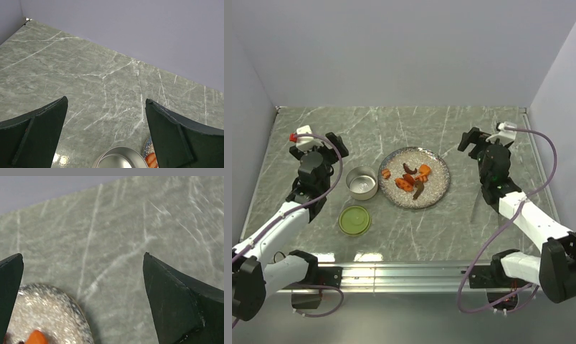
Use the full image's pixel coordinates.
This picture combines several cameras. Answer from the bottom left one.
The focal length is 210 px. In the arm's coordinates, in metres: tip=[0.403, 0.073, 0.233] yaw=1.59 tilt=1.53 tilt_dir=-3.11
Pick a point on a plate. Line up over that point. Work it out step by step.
Plate: at (58, 314)
Where the gripper would land: (135, 330)
Offset right in the picture ≈ -0.126 m
Offset up in the picture ≈ 0.031 m
Picture right, in the arm's axes = (cos(yaw), sin(yaw)) = (cos(1.59), sin(1.59)) = (-0.019, 1.000)
Picture up, in the arm's axes = (-sin(yaw), cos(yaw)) = (-1.000, -0.019)
Move = offset right × picture right + offset up × picture up = -0.126 × (-0.019, 1.000) + 0.031 × (-1.000, -0.019) = (-0.029, -0.127) m
Goal = tip + move = (0.403, 0.073) + (-0.029, -0.127) = (0.374, -0.054) m
Distance to move = √((-0.029)² + (-0.127)²) = 0.130 m
Lined up before the move (within 0.02 m)? 0.130 ≥ 0.02, so no
